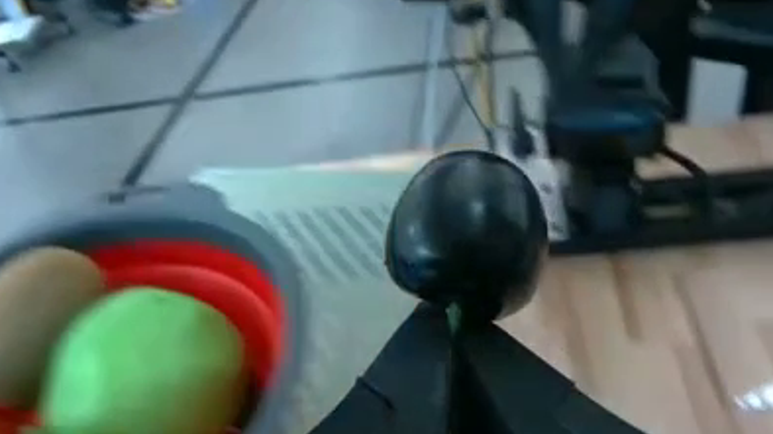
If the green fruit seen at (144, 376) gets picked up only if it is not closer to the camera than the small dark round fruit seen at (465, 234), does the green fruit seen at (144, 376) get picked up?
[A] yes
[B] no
A
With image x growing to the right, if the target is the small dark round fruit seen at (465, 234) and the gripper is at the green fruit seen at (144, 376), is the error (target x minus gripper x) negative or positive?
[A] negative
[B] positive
B
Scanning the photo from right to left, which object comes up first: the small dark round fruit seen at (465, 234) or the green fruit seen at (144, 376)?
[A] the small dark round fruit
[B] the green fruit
A
